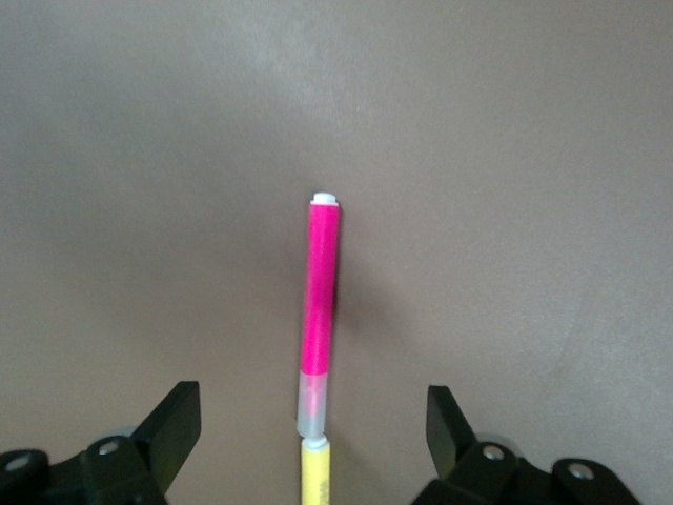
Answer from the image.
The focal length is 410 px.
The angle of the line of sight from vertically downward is 11°.
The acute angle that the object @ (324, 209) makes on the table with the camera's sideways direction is 86°.
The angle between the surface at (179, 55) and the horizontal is 0°.
